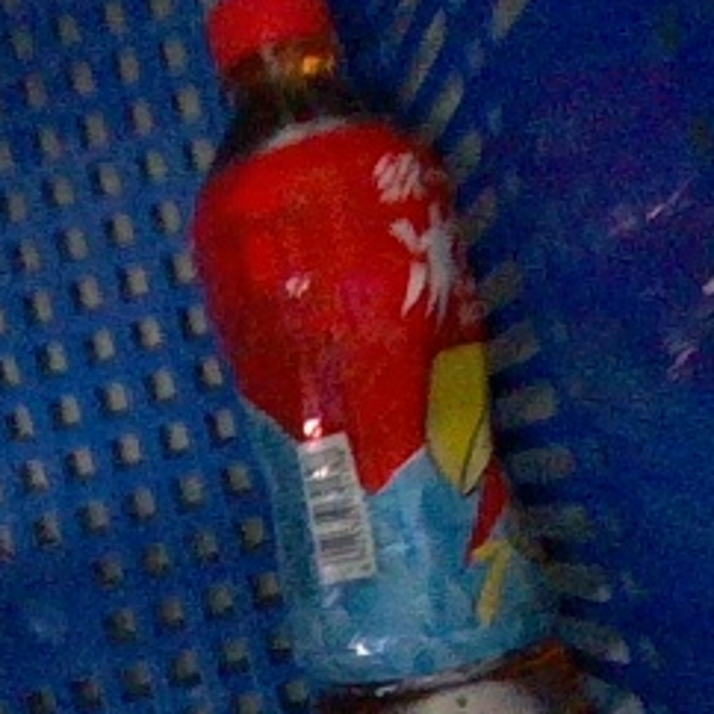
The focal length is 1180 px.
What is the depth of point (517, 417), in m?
0.29
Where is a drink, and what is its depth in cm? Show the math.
Position in the image: (337, 278)
Edge pixels: (263, 467), (489, 409)
Size in the image = √((489 − 263)² + (467 − 409)²) = 233 px
Physical size ≈ 5.6 cm
Distance from the camera = focal length × physical size / size in the image = 1180 × 5.6 / 233 = 28.4 cm
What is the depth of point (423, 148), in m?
0.29
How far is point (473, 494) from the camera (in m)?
0.27
